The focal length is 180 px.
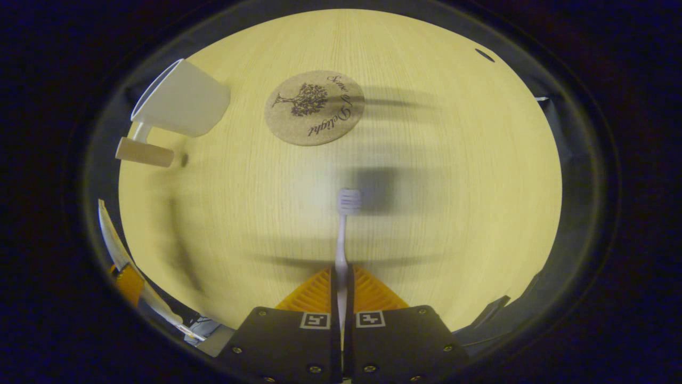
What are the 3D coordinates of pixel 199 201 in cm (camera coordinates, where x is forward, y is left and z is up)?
(17.2, 19.3, -0.8)

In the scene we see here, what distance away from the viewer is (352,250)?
17.1 centimetres

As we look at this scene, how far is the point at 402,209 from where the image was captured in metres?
0.170

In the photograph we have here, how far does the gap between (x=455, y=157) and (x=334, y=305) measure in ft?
0.677

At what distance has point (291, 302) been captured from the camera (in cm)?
8.6

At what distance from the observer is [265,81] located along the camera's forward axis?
16.6cm

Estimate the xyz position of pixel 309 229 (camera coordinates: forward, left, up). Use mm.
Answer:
(172, 33, -39)

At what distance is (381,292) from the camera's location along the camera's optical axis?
0.326 ft

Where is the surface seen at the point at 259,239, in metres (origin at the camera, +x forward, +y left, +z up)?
(0.173, 0.093, -0.055)

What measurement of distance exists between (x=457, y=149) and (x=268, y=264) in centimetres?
27.5

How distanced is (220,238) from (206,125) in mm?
169

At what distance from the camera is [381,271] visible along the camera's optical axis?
0.172 metres

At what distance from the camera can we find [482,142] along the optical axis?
0.166 metres

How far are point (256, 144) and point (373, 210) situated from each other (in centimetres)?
15.3

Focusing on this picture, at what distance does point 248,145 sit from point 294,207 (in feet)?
0.327

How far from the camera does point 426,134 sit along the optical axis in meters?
0.167

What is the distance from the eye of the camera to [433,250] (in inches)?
6.71

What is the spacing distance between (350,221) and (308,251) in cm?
5.9
